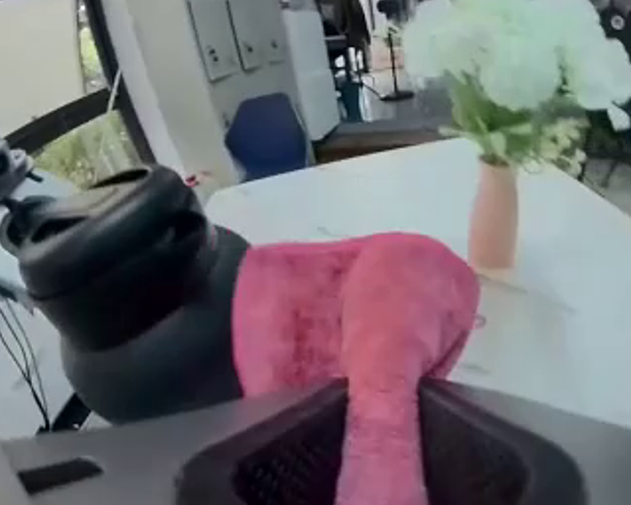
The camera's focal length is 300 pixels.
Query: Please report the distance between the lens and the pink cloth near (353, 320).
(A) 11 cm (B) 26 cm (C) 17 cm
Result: (A)
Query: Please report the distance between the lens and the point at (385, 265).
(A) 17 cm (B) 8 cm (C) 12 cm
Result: (C)
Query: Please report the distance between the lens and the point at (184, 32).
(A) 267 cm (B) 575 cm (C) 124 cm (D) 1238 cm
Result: (C)
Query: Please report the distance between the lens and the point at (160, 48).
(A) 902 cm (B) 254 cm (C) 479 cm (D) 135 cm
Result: (D)
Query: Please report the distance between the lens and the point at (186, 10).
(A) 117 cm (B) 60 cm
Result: (A)
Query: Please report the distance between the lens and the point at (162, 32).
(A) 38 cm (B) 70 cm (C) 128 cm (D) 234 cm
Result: (C)
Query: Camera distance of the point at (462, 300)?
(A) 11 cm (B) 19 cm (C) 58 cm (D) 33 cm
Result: (A)
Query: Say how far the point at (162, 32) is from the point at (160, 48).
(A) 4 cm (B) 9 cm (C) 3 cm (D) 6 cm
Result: (B)
